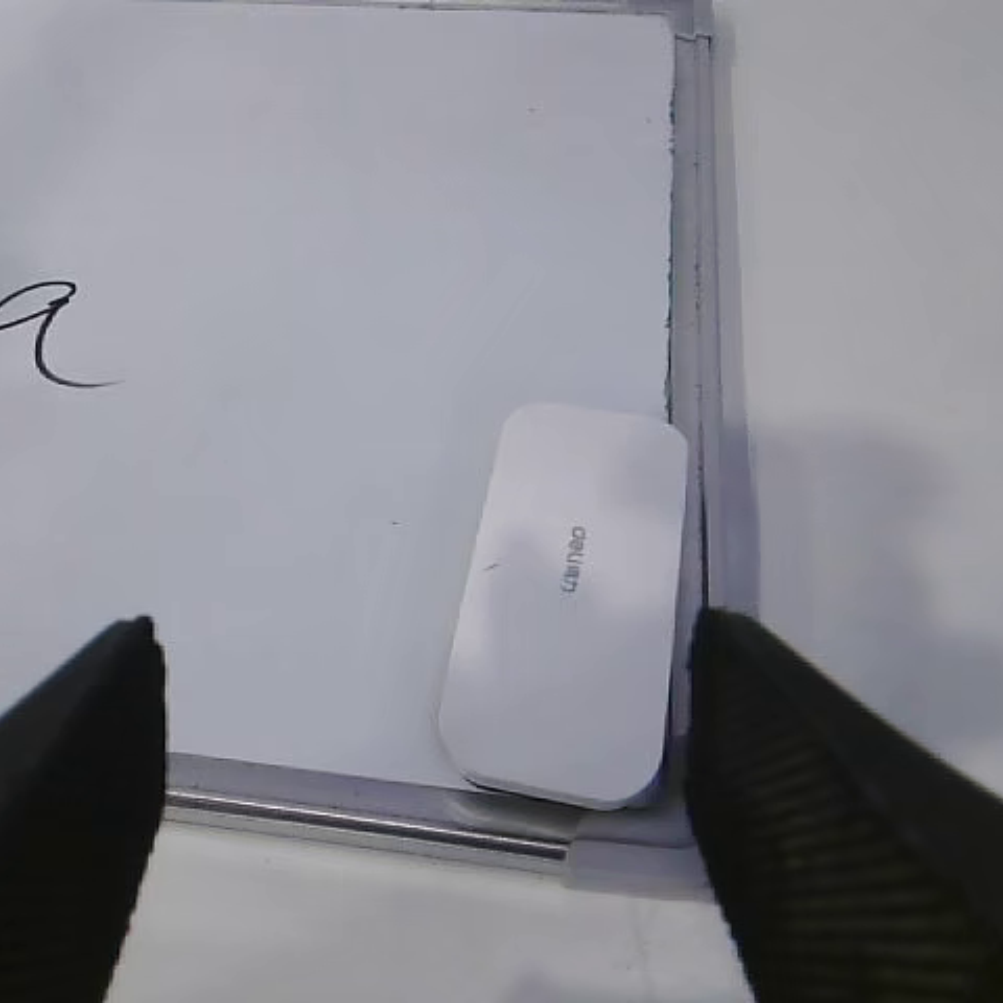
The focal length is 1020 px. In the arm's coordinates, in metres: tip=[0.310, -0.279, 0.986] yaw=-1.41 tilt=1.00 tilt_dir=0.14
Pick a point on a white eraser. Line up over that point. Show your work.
White eraser: pixel (554, 701)
Going straight down, the gripper lands at: (390, 940)
Gap right in the image ≈ 0.045 m
Gap up in the image ≈ 0.055 m
Image right, in the arm's axes = (cos(yaw), sin(yaw)) = (cos(-1.41), sin(-1.41)) = (0.160, -0.987)
Image up, in the arm's axes = (-sin(yaw), cos(yaw)) = (0.987, 0.160)
Move = gap right × image right + gap up × image up = 0.045 × (0.160, -0.987) + 0.055 × (0.987, 0.160) = (0.061, -0.036) m
Goal = tip + move = (0.310, -0.279) + (0.061, -0.036) = (0.371, -0.315) m
Length of the move = √(0.061² + (-0.036)²) = 0.071 m
Lined up before the move (within 0.02 m)? 0.071 ≥ 0.02, so no
